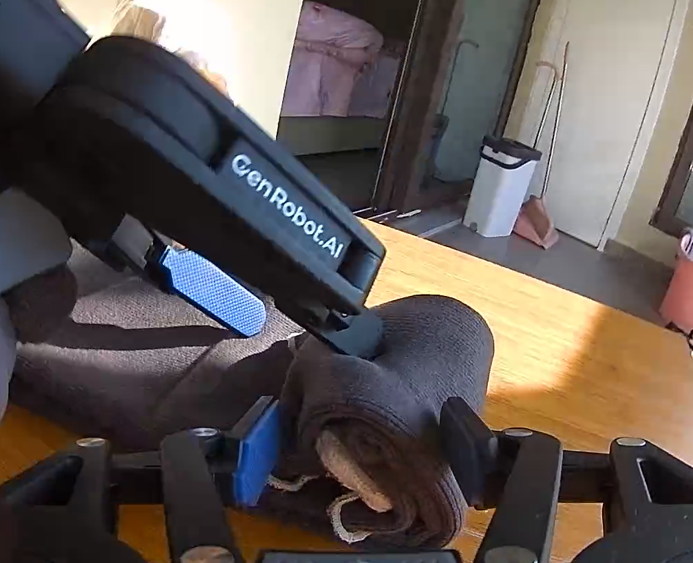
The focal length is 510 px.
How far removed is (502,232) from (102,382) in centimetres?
208.0

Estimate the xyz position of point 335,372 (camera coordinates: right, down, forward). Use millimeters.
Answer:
(-3, 24, 134)

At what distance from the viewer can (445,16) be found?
4.992 ft

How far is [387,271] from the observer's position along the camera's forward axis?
0.345 m

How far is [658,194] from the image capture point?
2.066 metres

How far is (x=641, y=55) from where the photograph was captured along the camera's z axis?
1.890 m

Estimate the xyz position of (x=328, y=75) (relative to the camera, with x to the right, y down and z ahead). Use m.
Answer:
(-0.077, -0.858, 2.024)

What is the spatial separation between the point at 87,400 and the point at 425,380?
0.128 meters

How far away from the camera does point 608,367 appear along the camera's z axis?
290mm

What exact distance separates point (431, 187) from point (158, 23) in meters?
1.734

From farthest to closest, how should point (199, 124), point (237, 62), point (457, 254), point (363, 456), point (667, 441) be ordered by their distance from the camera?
point (237, 62) > point (457, 254) > point (667, 441) > point (363, 456) > point (199, 124)

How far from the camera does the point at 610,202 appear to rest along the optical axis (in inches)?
85.48

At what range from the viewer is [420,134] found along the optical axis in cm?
171.5

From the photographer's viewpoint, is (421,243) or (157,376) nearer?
(157,376)

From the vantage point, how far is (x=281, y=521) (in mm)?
156

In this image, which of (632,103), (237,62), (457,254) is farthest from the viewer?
(632,103)

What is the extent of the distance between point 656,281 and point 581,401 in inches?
84.99

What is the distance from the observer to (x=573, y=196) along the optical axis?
223.8 cm

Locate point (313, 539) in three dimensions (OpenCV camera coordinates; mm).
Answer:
(-11, 85, 154)

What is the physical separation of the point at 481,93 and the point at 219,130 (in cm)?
240.7

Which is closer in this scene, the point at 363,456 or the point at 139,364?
the point at 363,456

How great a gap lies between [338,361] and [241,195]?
6.1cm

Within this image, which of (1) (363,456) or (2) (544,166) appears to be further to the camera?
(2) (544,166)
